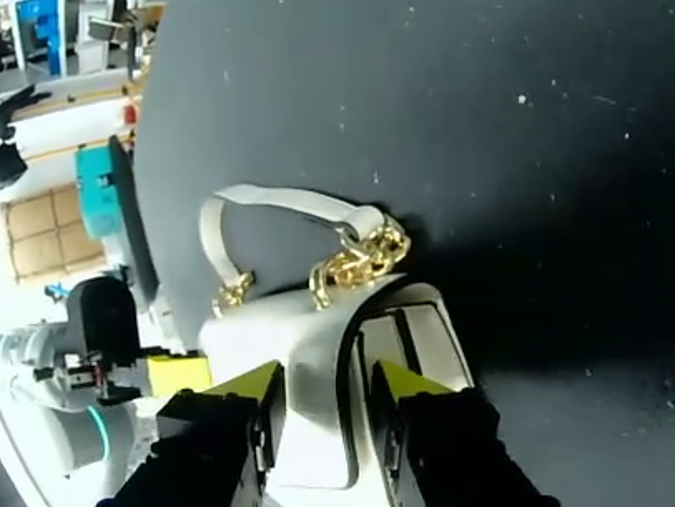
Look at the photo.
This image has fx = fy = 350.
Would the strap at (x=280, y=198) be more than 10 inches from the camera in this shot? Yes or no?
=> No
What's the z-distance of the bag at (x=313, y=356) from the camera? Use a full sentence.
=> The bag at (x=313, y=356) lies at roughly 4.5 inches from the camera.
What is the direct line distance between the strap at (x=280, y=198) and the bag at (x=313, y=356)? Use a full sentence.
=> Going straight from the strap at (x=280, y=198) to the bag at (x=313, y=356) covers 3.8 inches.
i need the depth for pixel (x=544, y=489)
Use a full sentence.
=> The picture puts pixel (x=544, y=489) at a depth of 4.0 inches.
